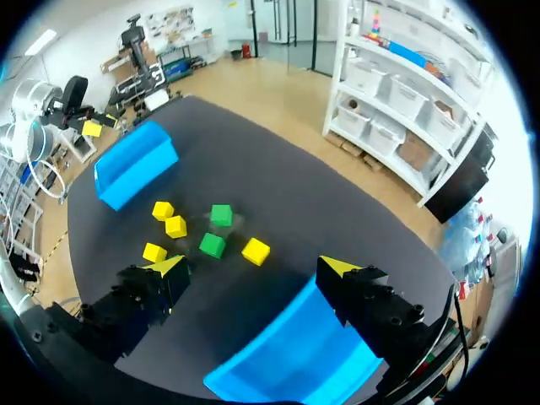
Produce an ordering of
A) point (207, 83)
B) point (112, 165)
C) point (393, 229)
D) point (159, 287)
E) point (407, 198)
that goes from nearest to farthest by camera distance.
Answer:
point (159, 287) < point (393, 229) < point (112, 165) < point (407, 198) < point (207, 83)

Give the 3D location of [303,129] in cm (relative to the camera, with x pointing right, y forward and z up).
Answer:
(41.6, 158.0, 64.3)

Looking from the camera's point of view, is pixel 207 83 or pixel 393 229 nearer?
pixel 393 229

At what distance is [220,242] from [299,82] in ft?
8.82

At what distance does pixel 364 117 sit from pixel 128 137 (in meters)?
1.40

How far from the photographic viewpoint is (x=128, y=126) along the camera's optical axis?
1734 millimetres

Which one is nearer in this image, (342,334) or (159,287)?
(159,287)

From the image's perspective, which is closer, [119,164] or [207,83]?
[119,164]

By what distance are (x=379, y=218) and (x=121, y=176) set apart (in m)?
0.55

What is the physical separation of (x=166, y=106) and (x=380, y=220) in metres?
0.81

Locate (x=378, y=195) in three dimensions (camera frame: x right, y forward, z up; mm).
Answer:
(914, 1155, 14)

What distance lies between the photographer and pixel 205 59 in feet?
10.10

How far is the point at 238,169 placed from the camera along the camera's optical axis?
15.14 inches

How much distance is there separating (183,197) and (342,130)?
143.0 cm

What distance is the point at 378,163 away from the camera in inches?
49.04

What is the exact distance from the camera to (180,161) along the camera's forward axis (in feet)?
1.36

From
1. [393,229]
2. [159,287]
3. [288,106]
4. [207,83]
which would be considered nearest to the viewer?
[159,287]

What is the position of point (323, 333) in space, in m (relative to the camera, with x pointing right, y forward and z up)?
(0.097, 0.199, -0.208)

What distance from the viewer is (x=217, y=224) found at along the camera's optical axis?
0.31 m

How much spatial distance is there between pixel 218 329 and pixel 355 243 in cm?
27.3

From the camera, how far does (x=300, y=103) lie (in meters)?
1.84

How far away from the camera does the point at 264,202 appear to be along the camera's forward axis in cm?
33.5

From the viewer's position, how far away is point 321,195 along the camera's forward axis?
336 millimetres
